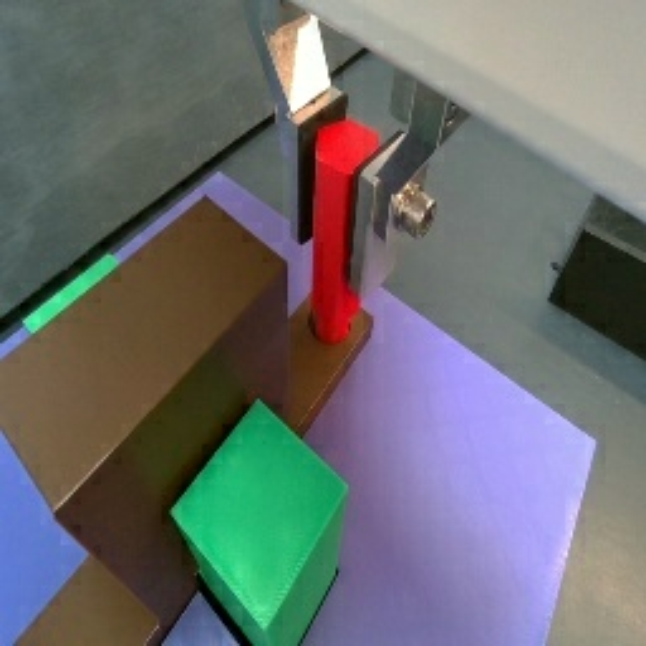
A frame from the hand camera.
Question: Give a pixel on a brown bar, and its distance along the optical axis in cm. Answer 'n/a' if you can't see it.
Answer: <142, 341>, 8.3 centimetres

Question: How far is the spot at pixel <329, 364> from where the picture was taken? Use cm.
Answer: 17.0 centimetres.

